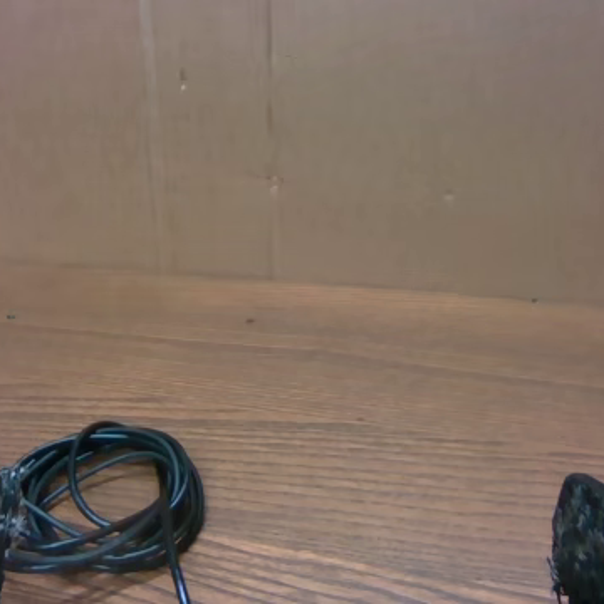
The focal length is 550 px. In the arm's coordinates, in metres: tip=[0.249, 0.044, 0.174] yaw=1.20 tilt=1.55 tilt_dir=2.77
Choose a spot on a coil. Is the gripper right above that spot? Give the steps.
Coil: pixel (104, 497)
Going straight down, the gripper lands: below the picture
Error right in the picture ≈ -0.123 m
Error up in the picture ≈ 0.183 m
Picture right, in the arm's axes = (cos(yaw), sin(yaw)) = (cos(1.20), sin(1.20)) = (0.362, 0.932)
Picture up, in the arm's axes = (-sin(yaw), cos(yaw)) = (-0.932, 0.362)
Move = error right * picture right + error up * picture up = -0.123 * (0.362, 0.932) + 0.183 * (-0.932, 0.362) = (-0.215, -0.048) m
New position = tip + move = (0.249, 0.044) + (-0.215, -0.048) = (0.034, -0.004) m
Length of the move = sqrt((-0.215)^2 + (-0.048)^2) = 0.220 m
Lined up (within 0.02 m)? 0.220 >= 0.02, so no
